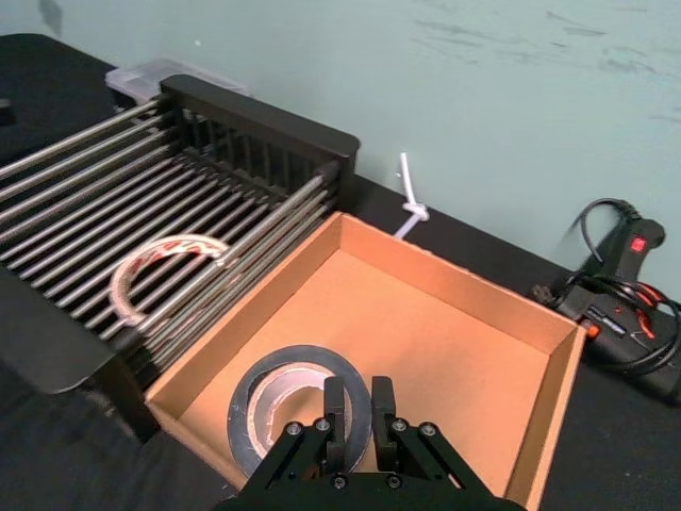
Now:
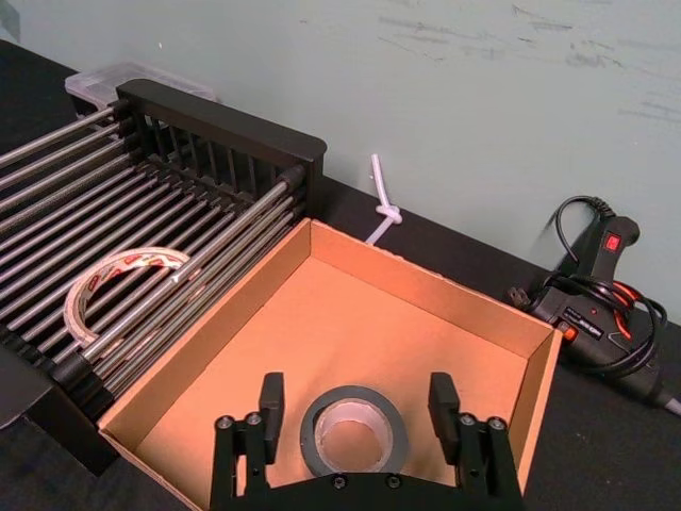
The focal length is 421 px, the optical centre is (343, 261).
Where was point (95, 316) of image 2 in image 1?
[138, 297]
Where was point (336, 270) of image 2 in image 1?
[364, 263]
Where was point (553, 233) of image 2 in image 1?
[578, 234]
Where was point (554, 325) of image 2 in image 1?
[578, 322]
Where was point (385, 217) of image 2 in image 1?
[412, 214]
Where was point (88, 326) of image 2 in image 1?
[133, 305]
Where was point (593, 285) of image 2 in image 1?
[617, 285]
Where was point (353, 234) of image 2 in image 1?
[382, 228]
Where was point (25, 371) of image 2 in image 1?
[89, 340]
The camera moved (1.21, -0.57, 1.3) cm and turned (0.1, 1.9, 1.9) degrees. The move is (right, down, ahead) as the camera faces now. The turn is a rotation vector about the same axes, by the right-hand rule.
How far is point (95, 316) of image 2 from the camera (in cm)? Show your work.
In image 1: (138, 297)
Lens distortion: small
Corrected for the turn = (138, 297) rotated by (-0.1, -1.9, -1.9) degrees = (122, 305)
Parallax in x = 122 − 95 = 27 px
Pixels from centre = 122 − 343 = -221 px
Depth = (focal length × move right − pixels from centre × move ahead) ÷ parallax = (421 × 1.21 − (-221) × 1.3) ÷ 27 = (509.41 − (-287.3)) ÷ 27 = 796.71 ÷ 27 = 29.5 cm
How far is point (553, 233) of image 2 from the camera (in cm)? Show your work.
In image 1: (578, 234)
Lens distortion: small
Corrected for the turn = (578, 234) rotated by (-0.1, -1.9, -1.9) degrees = (559, 228)
Parallax in x = 559 − 553 = 6 px, too small to triangulate
Estimated depth ≈ 35.0 cm
